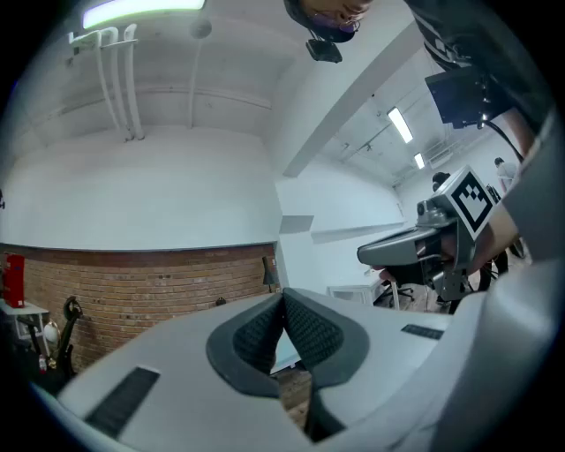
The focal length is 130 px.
Question: Is pixel (214, 288) nearer than 550 mm to the camera or not? Reply YES or NO.
Answer: NO.

Question: Is pixel (188, 249) nearer than 440 mm to the camera or not? Reply YES or NO.
Answer: NO.

Question: Is pixel (401, 198) nearer than 7000 mm to the camera or not? Reply YES or NO.
Answer: YES.

Question: Is pixel (194, 258) nearer than 500 mm to the camera or not? Reply YES or NO.
Answer: NO.

